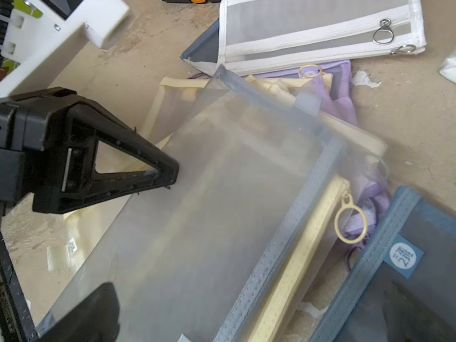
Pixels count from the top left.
The side-to-side move that centers the gripper on the pencil pouch at pixel (219,204) is 26 mm left.
The estimated depth of the pencil pouch at pixel (219,204) from the camera is 222 mm.
